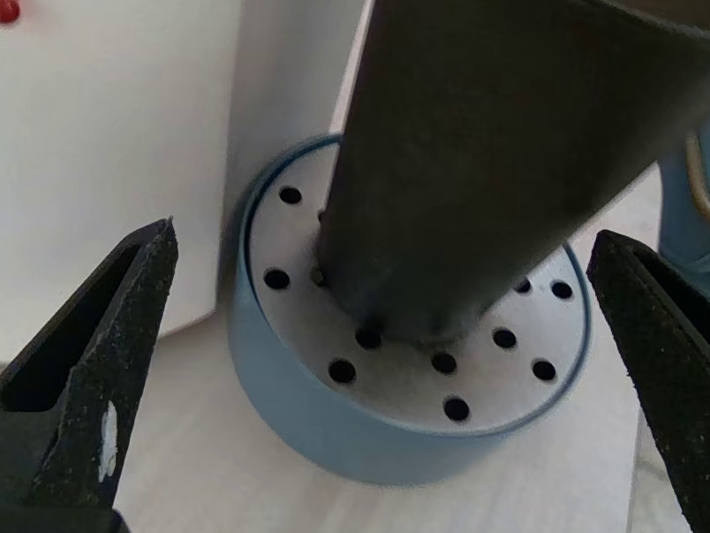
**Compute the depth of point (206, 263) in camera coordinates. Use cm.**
18.4 centimetres.

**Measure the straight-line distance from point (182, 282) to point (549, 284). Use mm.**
131 millimetres.

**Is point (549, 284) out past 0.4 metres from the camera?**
No.

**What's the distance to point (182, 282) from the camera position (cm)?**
18.3 centimetres.

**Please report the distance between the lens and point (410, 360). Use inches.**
7.2 inches.

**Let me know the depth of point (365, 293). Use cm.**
17.2 centimetres.

